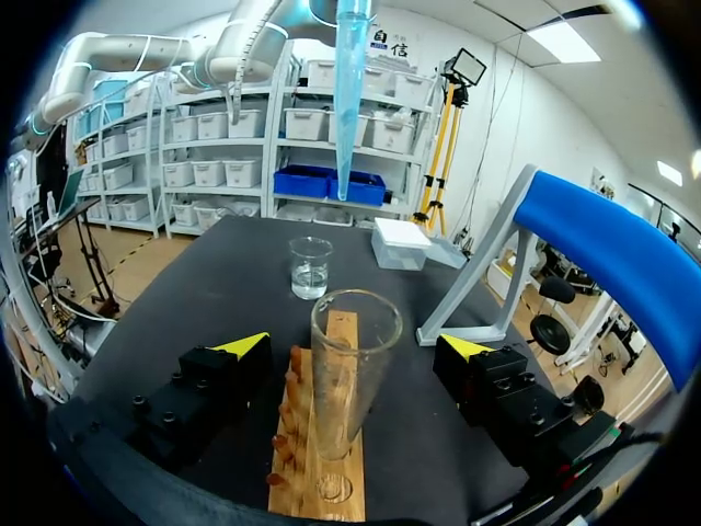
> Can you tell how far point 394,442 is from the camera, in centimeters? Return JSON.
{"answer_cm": 17.6}
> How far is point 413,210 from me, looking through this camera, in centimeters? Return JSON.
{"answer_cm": 182.1}
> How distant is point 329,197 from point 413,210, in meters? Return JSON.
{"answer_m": 0.686}
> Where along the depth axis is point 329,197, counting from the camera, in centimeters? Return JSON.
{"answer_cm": 169.0}
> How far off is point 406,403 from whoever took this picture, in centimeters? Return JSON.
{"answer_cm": 22.0}
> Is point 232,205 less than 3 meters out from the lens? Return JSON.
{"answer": true}
